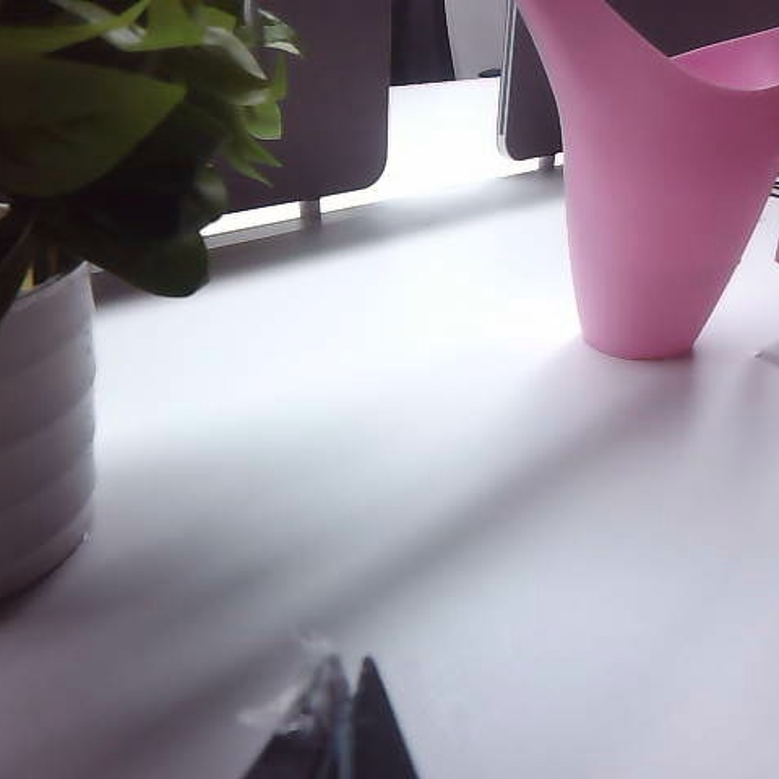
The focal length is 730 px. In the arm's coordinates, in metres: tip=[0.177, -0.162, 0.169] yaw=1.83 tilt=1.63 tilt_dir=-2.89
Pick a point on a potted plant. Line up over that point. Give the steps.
Potted plant: pixel (5, 104)
Going straight down, the gripper lands: below the image
Gap right in the image ≈ -0.093 m
Gap up in the image ≈ 0.127 m
Image right, in the arm's axes = (cos(yaw), sin(yaw)) = (cos(1.83), sin(1.83)) = (-0.256, 0.967)
Image up, in the arm's axes = (-sin(yaw), cos(yaw)) = (-0.967, -0.256)
Move = gap right × image right + gap up × image up = -0.093 × (-0.256, 0.967) + 0.127 × (-0.967, -0.256) = (-0.099, -0.122) m
Goal = tip + move = (0.177, -0.162) + (-0.099, -0.122) = (0.078, -0.284) m
Length of the move = √((-0.099)² + (-0.122)²) = 0.157 m
Lined up before the move (within 0.02 m)? 0.157 ≥ 0.02, so no
